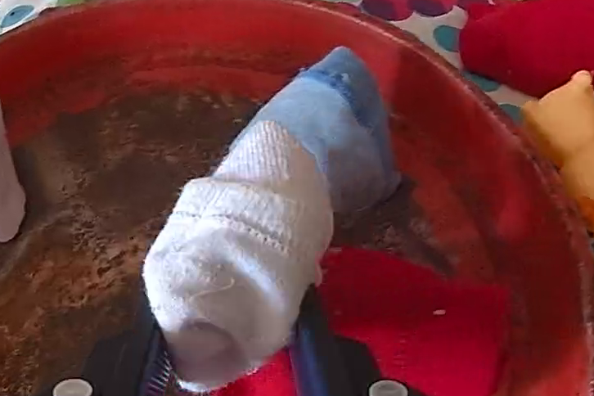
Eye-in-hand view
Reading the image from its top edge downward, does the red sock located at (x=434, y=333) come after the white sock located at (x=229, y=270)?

Yes.

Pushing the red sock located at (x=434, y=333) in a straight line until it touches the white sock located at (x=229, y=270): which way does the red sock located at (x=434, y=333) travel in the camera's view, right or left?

Left.

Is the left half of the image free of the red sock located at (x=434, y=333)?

Yes.

